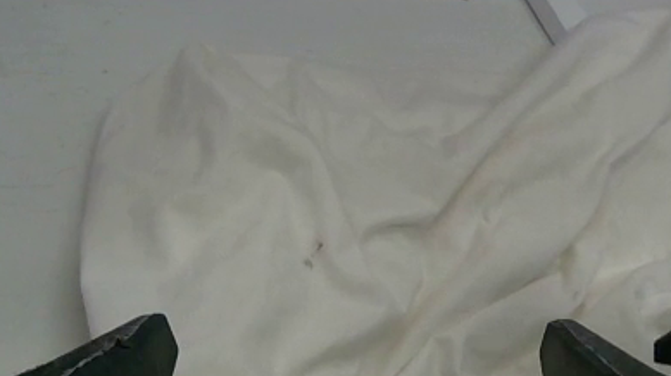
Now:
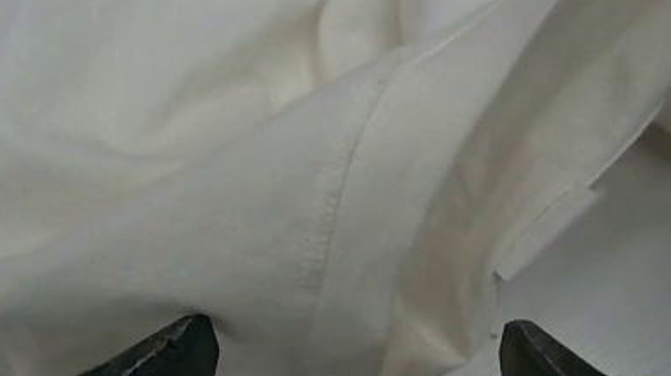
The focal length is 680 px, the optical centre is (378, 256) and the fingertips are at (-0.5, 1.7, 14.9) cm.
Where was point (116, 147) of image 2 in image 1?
out of view
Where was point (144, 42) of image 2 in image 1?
[307, 320]
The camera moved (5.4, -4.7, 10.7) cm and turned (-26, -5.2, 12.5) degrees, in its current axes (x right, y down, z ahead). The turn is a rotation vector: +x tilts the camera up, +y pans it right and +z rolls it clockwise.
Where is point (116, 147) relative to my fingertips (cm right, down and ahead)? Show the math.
In image 1: out of view, so can't triangulate
Depth by eye ≈ 18.6 cm
Right of the camera = (x - centre x) * depth / focal length = (116 - 378) * 18.6 / 680 = -7.2 cm
Down from the camera = (y - centre y) * depth / focal length = (147 - 256) * 18.6 / 680 = -3.0 cm
Offset = (right, down, depth) - fingertips = (-7.2, -3.0, 18.6) - (-0.5, 1.7, 14.9) = (-6.7, -4.7, 3.7) cm
Is that point where the fingertips would close? no
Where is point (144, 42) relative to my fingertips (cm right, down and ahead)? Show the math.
In image 1: (307, 320)
Lens distortion: small
Without the rotation = (307, 320) rotated by (26, 5.2, -12.5) degrees = (348, 11)
Disparity in x = 348 - 144 = 204 px
Pixels from centre = 348 - 378 = -30 px
Depth = (focal length * move right - pixels from centre * move ahead) / disparity = (680 * 5.4 - (-30) * 10.7) / 204 = (3672 - (-321)) / 204 = 3993 / 204 = 19.6 cm
Right of the camera = (x - centre x) * depth / focal length = (144 - 378) * 19.6 / 680 = -6.7 cm
Down from the camera = (y - centre y) * depth / focal length = (42 - 256) * 19.6 / 680 = -6.2 cm
Offset = (right, down, depth) - fingertips = (-6.7, -6.2, 19.6) - (-0.5, 1.7, 14.9) = (-6.2, -7.9, 4.7) cm
Is that point where the fingertips would close? no
